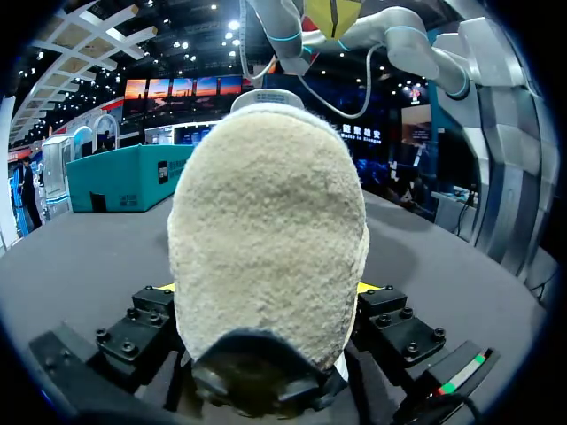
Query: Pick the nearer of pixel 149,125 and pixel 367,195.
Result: Looks like pixel 367,195.
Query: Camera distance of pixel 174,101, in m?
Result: Around 3.87 meters.
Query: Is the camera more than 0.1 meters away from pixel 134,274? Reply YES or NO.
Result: YES
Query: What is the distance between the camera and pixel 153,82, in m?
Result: I'd say 3.43 meters.
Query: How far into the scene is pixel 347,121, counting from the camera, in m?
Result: Approximately 2.33 meters.
